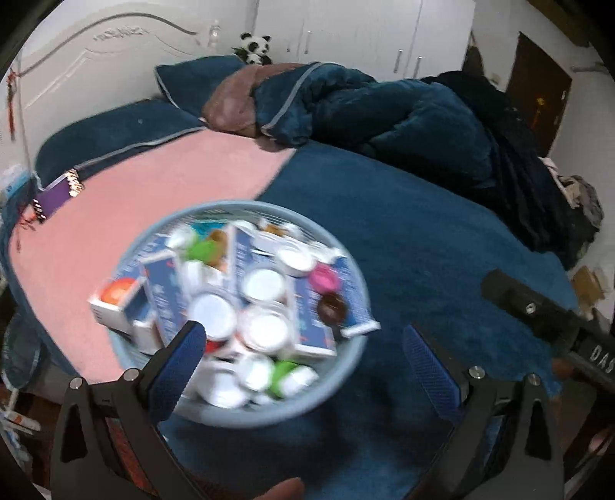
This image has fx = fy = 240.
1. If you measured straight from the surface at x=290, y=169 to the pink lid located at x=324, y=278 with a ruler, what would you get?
43.6 cm
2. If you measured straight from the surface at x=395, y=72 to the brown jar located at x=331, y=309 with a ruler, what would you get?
179.6 cm
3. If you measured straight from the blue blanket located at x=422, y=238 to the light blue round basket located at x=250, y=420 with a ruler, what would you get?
43.5 cm
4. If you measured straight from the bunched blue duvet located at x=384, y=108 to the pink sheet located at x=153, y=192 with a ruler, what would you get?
69.1 cm
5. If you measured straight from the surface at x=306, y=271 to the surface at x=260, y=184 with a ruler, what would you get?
34.2 cm
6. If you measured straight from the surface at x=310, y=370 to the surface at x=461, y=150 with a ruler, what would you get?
72.6 cm
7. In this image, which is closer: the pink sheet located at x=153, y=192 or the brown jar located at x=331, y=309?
the brown jar
